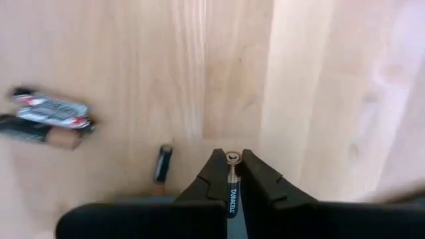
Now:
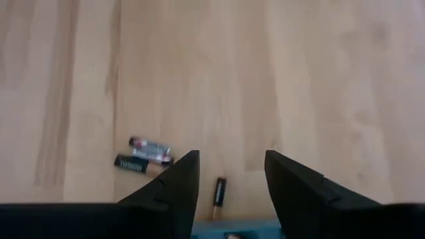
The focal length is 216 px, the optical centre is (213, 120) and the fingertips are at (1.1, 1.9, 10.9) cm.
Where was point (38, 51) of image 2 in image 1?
out of view
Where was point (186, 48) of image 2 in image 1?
out of view
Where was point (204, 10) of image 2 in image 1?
out of view
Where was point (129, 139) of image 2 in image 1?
[9, 90]
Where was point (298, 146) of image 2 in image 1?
[286, 106]
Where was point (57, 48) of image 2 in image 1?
out of view
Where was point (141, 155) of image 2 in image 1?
[37, 117]
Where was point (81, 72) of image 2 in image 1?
out of view
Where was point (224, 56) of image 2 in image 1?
out of view
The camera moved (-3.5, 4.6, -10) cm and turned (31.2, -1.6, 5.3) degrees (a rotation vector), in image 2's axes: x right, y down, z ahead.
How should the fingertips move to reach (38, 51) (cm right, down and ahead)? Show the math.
In image 1: out of view, so can't triangulate
Depth ≈ 23.5 cm
Right of the camera ≈ -19.3 cm
Down from the camera ≈ -7.6 cm
Offset = (right, down, depth) - fingertips = (-19.3, -7.6, 23.5) - (1.1, 1.9, 10.9) = (-20.4, -9.5, 12.6) cm
Is that point where the fingertips would close? no
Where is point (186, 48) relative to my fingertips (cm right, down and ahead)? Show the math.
In image 1: out of view, so can't triangulate
Depth ≈ 26.3 cm
Right of the camera = (x - centre x) * depth / focal length = (186 - 213) * 26.3 / 216 = -3.3 cm
Down from the camera = (y - centre y) * depth / focal length = (48 - 120) * 26.3 / 216 = -8.8 cm
Offset = (right, down, depth) - fingertips = (-3.3, -8.8, 26.3) - (1.1, 1.9, 10.9) = (-4.4, -10.7, 15.4) cm
Is that point where the fingertips would close? no
